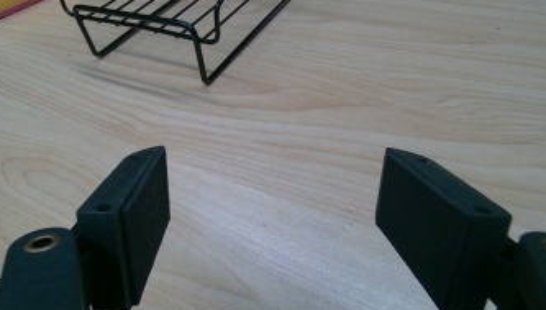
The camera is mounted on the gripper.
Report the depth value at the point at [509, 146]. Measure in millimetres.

191

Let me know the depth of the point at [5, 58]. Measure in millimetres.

288

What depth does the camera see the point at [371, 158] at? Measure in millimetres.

190

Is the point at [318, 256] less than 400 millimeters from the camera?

Yep.

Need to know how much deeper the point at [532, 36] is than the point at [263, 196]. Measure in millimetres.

84

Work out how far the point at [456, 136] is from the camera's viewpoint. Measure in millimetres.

198

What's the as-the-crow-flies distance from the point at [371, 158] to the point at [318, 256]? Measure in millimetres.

64

